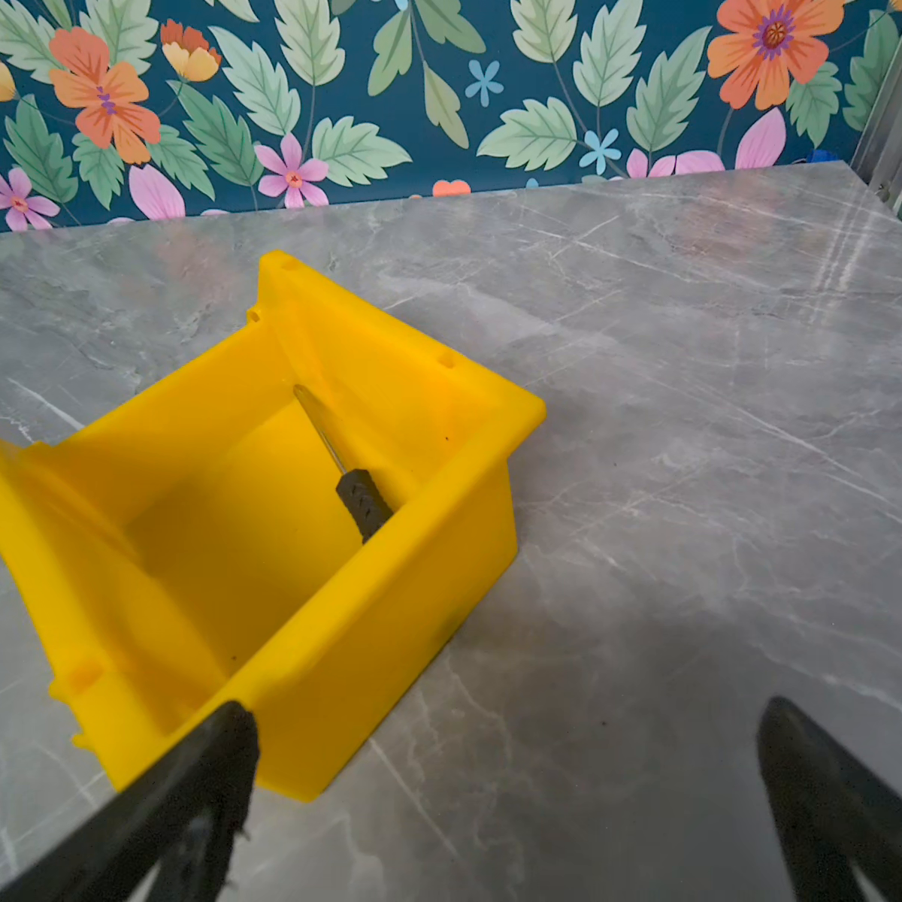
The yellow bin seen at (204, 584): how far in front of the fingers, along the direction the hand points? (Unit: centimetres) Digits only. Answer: 9.5
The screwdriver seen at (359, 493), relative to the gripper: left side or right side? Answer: left
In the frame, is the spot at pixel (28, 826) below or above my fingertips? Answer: Below
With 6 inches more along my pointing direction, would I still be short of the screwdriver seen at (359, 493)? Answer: No
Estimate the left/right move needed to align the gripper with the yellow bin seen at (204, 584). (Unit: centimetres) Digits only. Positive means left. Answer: 11.1
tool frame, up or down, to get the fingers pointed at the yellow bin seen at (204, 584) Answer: down
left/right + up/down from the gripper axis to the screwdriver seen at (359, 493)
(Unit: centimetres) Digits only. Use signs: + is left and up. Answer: [4.9, -2.4]
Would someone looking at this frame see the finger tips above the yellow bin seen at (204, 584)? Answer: No
